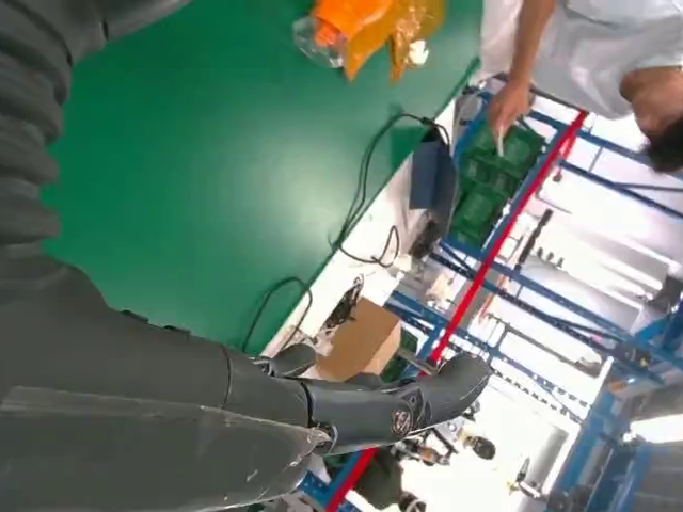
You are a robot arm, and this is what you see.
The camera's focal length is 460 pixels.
<question>please estimate depth for the surface at 315,64</question>
<answer>roughly 0.55m</answer>
<question>please estimate depth for the surface at 348,468</question>
<answer>roughly 2.06m</answer>
<question>please estimate depth for the surface at 576,257</question>
<answer>roughly 4.74m</answer>
<question>please estimate depth for the surface at 616,284</question>
<answer>roughly 4.59m</answer>
